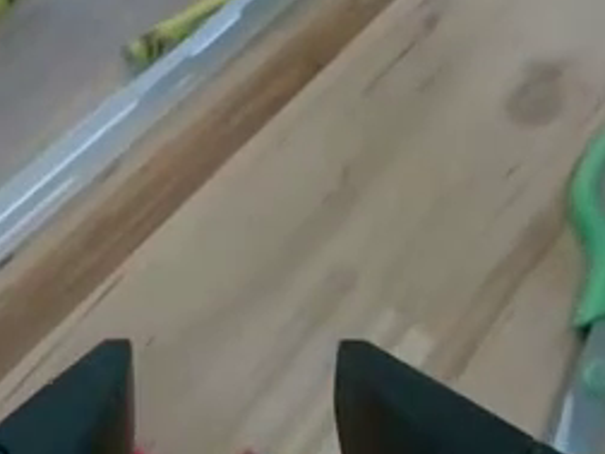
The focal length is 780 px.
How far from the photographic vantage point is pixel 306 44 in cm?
28.8

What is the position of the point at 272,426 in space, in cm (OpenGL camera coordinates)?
(-0.9, -5.7, -22.1)

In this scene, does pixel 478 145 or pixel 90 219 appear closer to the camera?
pixel 90 219

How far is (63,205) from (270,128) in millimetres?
76

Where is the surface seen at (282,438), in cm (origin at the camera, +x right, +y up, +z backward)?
(-0.6, -6.0, -22.0)

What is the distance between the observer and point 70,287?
8.73 inches

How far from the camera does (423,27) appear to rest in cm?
30.6

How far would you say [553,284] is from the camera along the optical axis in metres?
0.27

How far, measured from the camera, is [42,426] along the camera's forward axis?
7.4 cm

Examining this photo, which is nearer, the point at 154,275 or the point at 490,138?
the point at 154,275

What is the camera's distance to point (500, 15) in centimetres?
32.0

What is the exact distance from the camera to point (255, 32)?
0.28m

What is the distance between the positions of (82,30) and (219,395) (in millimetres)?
135

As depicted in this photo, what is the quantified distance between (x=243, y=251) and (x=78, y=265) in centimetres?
5.2

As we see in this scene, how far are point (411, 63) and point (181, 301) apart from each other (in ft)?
0.42

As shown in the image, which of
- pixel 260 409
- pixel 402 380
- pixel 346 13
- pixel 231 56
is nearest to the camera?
pixel 402 380

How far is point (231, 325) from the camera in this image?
0.758 ft

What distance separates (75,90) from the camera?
0.25m

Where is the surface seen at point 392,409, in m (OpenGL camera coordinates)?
(0.009, -0.020, -0.085)

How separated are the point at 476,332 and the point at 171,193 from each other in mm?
105

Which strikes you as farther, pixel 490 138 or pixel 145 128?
pixel 490 138

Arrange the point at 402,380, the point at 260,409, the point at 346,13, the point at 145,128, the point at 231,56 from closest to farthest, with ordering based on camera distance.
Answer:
the point at 402,380 < the point at 260,409 < the point at 145,128 < the point at 231,56 < the point at 346,13
